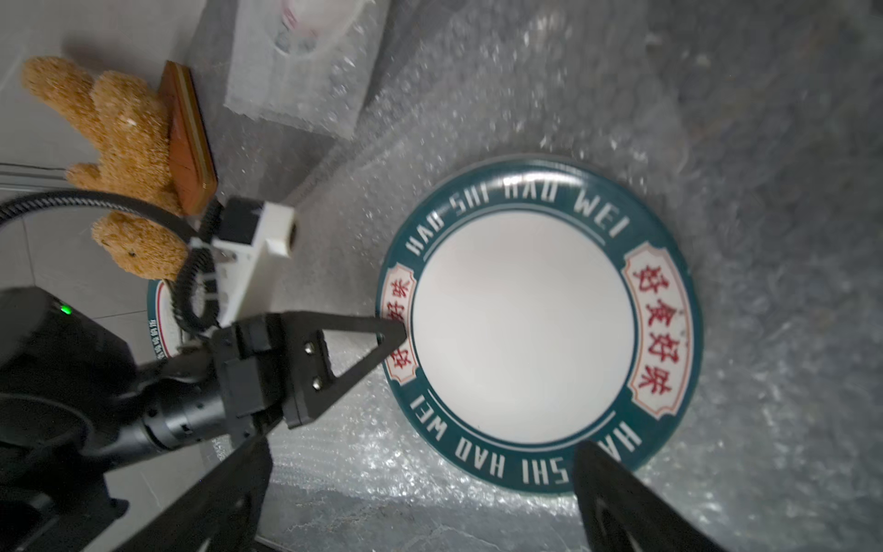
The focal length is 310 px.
[INFO] Cam-frame end effector up/down to face the bubble wrap at x=719, y=102: up
[INFO] the bubble wrap at x=719, y=102 z-depth: 0.140 metres
[INFO] left/right shift for the bubble wrap at x=719, y=102: 0.130 metres right
